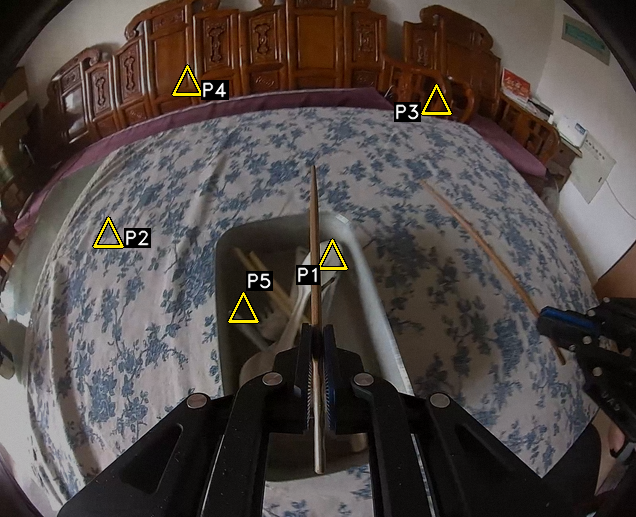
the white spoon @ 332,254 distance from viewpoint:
21 centimetres.
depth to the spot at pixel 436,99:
62 centimetres.
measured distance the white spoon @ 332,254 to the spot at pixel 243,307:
9 centimetres.
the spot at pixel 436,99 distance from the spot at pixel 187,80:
109 centimetres.
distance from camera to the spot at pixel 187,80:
78 centimetres.
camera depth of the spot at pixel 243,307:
22 centimetres.
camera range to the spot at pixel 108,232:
28 centimetres.
